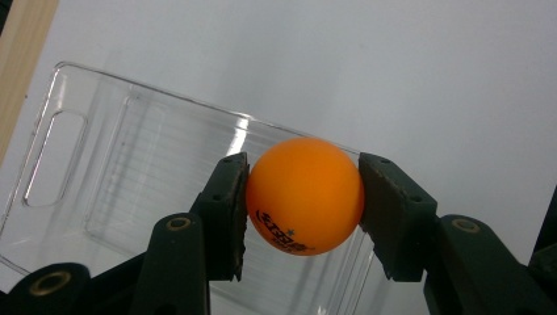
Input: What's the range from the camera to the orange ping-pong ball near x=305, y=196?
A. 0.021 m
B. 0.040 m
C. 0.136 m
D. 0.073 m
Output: D. 0.073 m
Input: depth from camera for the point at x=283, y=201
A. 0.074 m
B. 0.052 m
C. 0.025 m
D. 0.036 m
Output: A. 0.074 m
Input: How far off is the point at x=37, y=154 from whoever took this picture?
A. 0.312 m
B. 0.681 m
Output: A. 0.312 m
